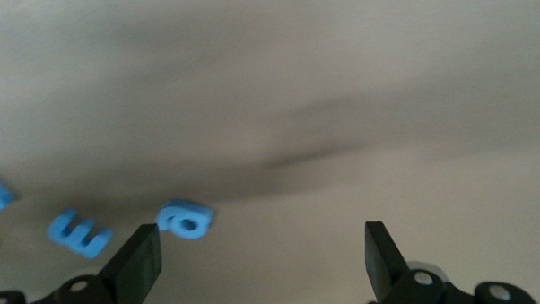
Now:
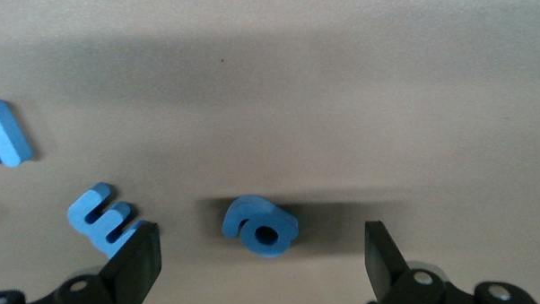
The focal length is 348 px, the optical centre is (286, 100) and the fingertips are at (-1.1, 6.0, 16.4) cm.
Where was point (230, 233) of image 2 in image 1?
[164, 227]
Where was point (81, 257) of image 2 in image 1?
[66, 262]
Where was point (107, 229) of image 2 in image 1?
[79, 239]
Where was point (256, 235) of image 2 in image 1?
[183, 225]
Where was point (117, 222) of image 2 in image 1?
[84, 233]
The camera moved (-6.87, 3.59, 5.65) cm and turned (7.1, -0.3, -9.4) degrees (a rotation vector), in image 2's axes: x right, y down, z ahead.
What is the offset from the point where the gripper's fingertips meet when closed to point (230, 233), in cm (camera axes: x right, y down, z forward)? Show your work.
Same point in image 1: (164, 227)
Lens distortion: small
With the camera's turn undone = (164, 227) rotated by (-7.1, 0.3, 9.4) degrees = (136, 255)
Disparity in x = 136 − 230 = -94 px
Pixels from centre = 136 − 286 = -150 px
Depth = (focal length × move right − pixels from centre × move ahead) / disparity = (348 × (-6.87) − (-150) × 5.65) / (-94) = (-2390.76 − (-847.5)) / (-94) = -1543.26 / (-94) = 16.4 cm
Right of the camera = (x − centre x) × depth / focal length = (230 − 286) × 16.4 / 348 = -2.6 cm
Down from the camera = (y − centre y) × depth / focal length = (233 − 100) × 16.4 / 348 = 6.3 cm
From the fingertips = (right, down, depth) − fingertips = (-2.6, 6.3, 16.4) − (-1.1, 6.0, 16.4) = (-1.5, 0.3, 0.0) cm
Would closing now pinch that exact spot? yes
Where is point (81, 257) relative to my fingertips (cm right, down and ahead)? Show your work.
Same point in image 1: (66, 262)
Lens distortion: small
With the camera's turn undone = (66, 262) rotated by (-7.1, 0.3, 9.4) degrees = (27, 275)
Disparity in x = 27 − 81 = -54 px
Pixels from centre = 27 − 286 = -259 px
Depth = (focal length × move right − pixels from centre × move ahead) / disparity = (348 × (-6.87) − (-259) × 5.65) / (-54) = (-2390.76 − (-1463.35)) / (-54) = -927.41 / (-54) = 17.2 cm
Right of the camera ≈ -10.3 cm
Down from the camera ≈ 7.9 cm
From the fingertips = (right, down, depth) − fingertips = (-10.3, 7.9, 17.2) − (-1.1, 6.0, 16.4) = (-9.2, 1.9, 0.8) cm
Would closing now pinch that exact spot? no
